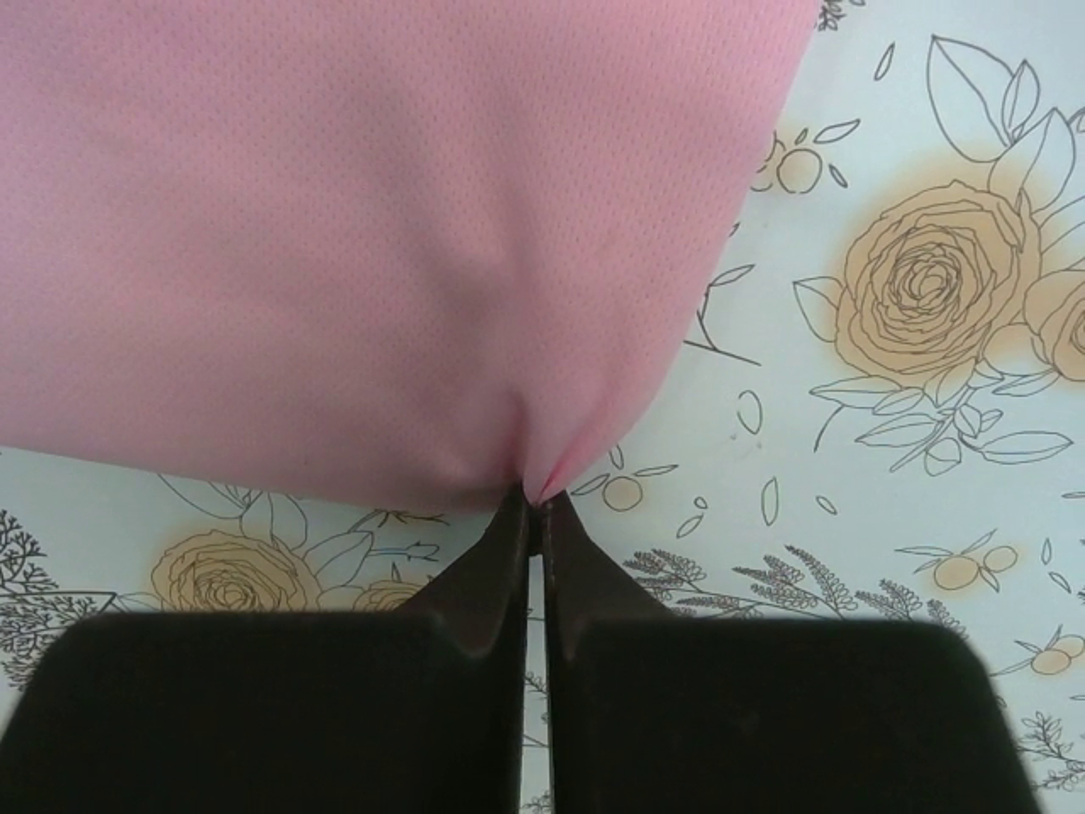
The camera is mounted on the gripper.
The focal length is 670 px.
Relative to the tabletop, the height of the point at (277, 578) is 0.0 cm.
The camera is 12.8 cm above the tabletop.
